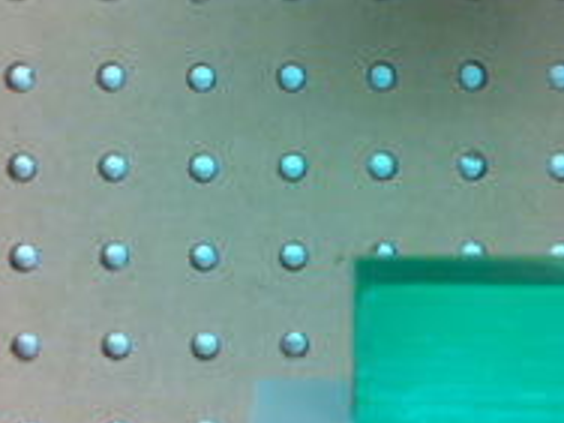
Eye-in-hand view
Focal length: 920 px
Input: The spot at pixel (172, 94) is how far from the camera? Measure in millimetres. No need to be exact.
Output: 248
Input: At what distance from the camera does the spot at pixel (520, 361) appear? Measure in millimetres. No need to be exact.
Output: 114
Input: Is it more than 500 mm from the camera to the spot at pixel (112, 385)? Yes or no?
Output: no
Input: How far is the spot at pixel (526, 79) to the spot at pixel (112, 385)? Measure in millimetres. No need to be exact.
Output: 139
